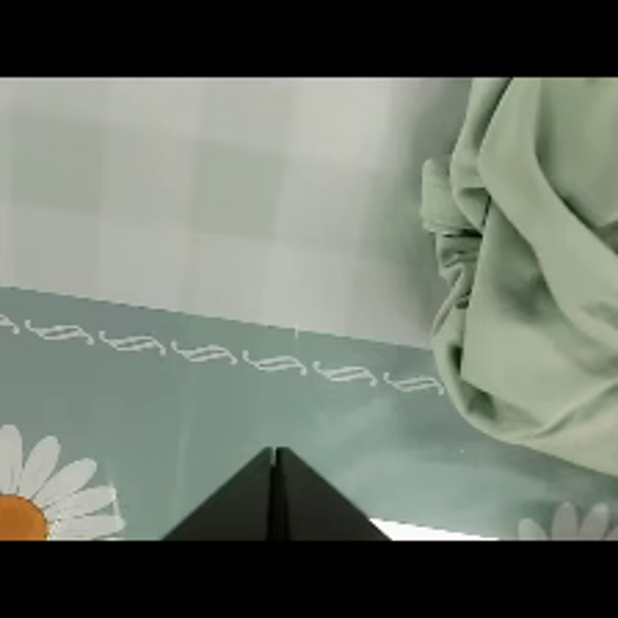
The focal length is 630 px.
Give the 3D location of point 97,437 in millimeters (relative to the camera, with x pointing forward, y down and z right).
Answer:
(343, 51, -93)

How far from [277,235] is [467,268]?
0.091 m

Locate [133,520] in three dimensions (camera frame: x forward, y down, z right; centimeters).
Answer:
(36.3, 10.2, -7.7)

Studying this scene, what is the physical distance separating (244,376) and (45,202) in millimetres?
130

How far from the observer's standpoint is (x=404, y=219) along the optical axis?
30.6 centimetres

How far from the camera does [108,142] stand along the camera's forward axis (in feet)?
0.947

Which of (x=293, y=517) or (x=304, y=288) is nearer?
(x=293, y=517)

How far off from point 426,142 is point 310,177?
5.6cm

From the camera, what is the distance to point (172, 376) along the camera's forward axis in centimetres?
33.2

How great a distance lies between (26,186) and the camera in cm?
29.5

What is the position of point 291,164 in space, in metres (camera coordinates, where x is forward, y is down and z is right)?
(0.295, -0.084, 0.011)

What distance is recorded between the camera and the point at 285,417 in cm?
34.4

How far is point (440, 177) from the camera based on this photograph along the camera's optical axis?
0.954ft

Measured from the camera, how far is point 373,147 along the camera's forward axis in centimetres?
29.3

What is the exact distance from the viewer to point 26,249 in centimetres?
30.6

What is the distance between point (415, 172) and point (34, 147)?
0.176m

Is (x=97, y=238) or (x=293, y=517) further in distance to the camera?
(x=97, y=238)

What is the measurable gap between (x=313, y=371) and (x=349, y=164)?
0.107 meters

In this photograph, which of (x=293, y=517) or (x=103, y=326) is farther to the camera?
(x=103, y=326)

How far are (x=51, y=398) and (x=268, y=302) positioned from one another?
12.7 cm

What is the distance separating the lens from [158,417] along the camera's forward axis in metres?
0.341
